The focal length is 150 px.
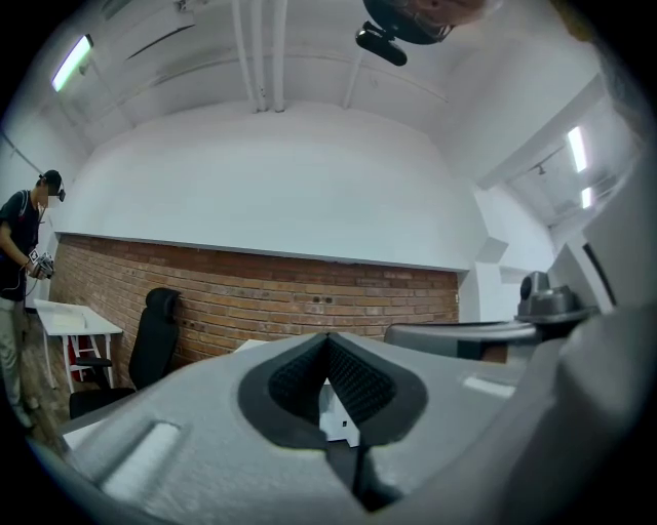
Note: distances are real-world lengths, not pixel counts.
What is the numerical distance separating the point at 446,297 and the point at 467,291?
199 millimetres

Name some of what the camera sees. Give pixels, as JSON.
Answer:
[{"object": "white table", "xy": [72, 320]}]

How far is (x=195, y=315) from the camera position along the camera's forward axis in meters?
0.715

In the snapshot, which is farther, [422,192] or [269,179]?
[422,192]

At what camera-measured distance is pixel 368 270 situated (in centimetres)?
95.9

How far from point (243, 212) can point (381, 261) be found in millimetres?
821

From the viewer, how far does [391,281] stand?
3.165 ft

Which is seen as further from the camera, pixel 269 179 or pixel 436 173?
pixel 436 173

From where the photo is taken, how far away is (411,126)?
53.72 inches

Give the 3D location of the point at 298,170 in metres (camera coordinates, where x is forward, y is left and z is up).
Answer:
(0.911, 0.188, 0.576)

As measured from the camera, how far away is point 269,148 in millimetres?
931

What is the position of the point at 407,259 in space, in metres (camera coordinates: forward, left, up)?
(0.868, -0.479, -0.002)

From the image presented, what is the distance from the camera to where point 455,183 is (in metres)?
1.167

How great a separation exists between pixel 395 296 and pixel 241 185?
1202 millimetres

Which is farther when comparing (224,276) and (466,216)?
(466,216)

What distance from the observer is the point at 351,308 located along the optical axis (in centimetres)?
88.2

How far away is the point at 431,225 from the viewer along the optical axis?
0.981m

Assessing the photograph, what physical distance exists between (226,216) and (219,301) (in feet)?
1.597
